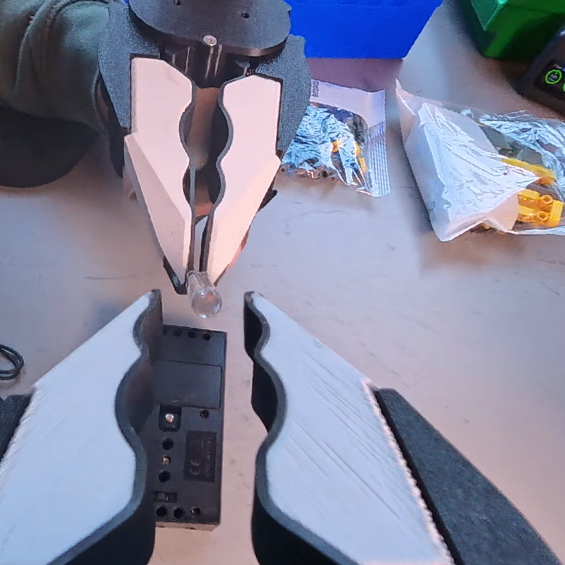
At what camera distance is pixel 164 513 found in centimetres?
20.0

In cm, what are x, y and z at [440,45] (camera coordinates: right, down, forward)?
(15.5, -24.0, 56.3)

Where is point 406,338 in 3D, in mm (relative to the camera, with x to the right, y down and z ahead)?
(79, 41, 327)

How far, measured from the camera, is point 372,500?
0.236 feet

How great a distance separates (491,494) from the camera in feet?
0.250

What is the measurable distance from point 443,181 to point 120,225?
244mm

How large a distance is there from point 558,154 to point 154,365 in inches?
14.84

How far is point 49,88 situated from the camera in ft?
0.952

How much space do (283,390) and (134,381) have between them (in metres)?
0.031

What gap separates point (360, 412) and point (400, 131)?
41.0 cm

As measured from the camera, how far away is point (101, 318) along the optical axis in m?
0.272

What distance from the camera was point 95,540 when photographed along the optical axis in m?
0.058

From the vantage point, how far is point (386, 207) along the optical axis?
0.398 meters

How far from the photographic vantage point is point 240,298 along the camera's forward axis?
0.309 m

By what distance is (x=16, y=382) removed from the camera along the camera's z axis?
23.5 centimetres

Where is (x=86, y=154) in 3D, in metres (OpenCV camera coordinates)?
(-0.149, -0.093, 0.344)
